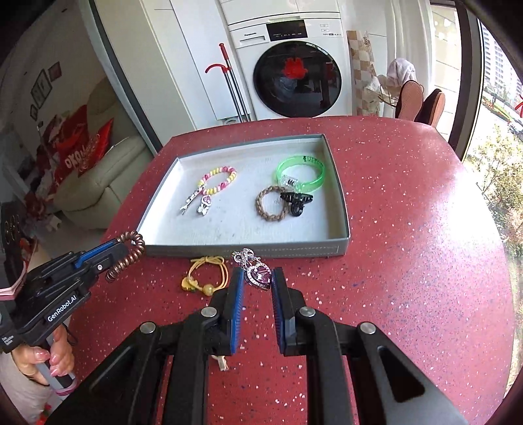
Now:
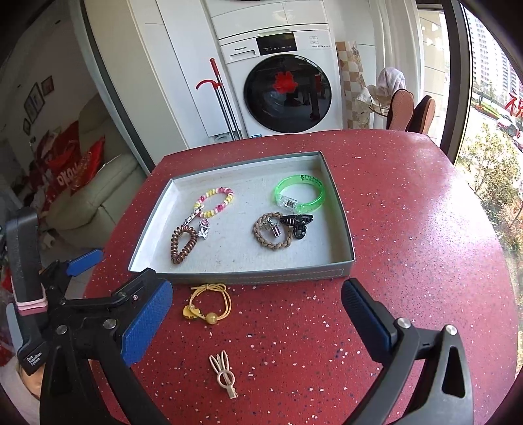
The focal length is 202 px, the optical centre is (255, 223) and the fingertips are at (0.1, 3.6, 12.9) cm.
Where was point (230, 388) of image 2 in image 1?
[221, 360]
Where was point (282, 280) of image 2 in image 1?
[278, 255]
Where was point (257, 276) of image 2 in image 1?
[254, 249]
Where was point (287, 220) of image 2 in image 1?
[286, 196]
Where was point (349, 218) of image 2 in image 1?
[348, 199]
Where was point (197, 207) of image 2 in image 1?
[200, 185]
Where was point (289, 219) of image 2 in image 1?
[289, 195]
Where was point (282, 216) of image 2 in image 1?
[282, 192]
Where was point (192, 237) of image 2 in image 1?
[194, 213]
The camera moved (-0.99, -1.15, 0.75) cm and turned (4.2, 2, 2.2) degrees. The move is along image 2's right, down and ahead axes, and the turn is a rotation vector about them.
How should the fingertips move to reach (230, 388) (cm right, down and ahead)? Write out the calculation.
In image 1: (221, 360)
Lens distortion: noticeable, but triangulation still works here
Corrected for the turn = (221, 360) rotated by (-4.2, -2, -2.2) degrees = (218, 385)
Shift in x = 218 - 230 = -12 px
Pixels from centre = 218 - 255 = -37 px
Depth = (focal length · move right - pixels from centre · move ahead) / shift = (202 · (-0.99) - (-37) · 0.75) / (-12) = (-199.98 - (-27.75)) / (-12) = -172.23 / (-12) = 14.4 cm
Right of the camera ≈ -2.4 cm
Down from the camera ≈ 15.9 cm
From the fingertips = (right, down, depth) - fingertips = (-2.4, 15.9, 14.4) - (0.1, 3.6, 12.9) = (-2.5, 12.3, 1.5) cm
Between the fingers? no
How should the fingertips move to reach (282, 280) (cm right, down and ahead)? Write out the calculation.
In image 1: (278, 255)
Lens distortion: too large to triangulate
Depth by eye ≈ 21.4 cm
Right of the camera ≈ 2.9 cm
Down from the camera ≈ 6.3 cm
From the fingertips = (right, down, depth) - fingertips = (2.9, 6.3, 21.4) - (0.1, 3.6, 12.9) = (2.8, 2.7, 8.5) cm
Between the fingers? no
